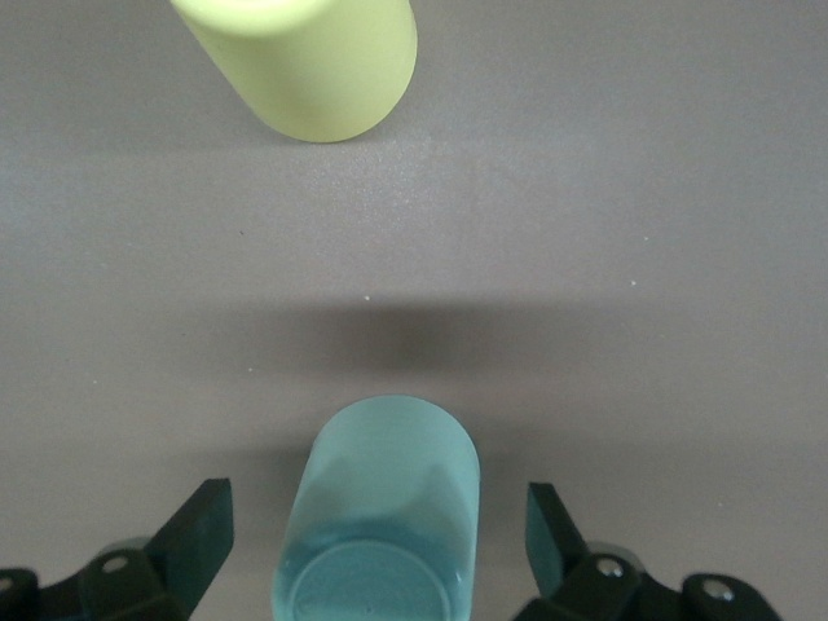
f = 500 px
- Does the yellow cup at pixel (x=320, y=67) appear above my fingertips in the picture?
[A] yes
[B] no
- A
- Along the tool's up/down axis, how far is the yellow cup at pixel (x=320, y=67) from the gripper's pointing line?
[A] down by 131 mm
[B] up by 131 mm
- B
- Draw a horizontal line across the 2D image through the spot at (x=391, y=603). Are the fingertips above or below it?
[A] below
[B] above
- B
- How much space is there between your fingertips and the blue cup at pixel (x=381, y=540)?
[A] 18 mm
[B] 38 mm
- B
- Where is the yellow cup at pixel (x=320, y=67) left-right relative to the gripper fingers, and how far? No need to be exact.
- Left by 17 mm.
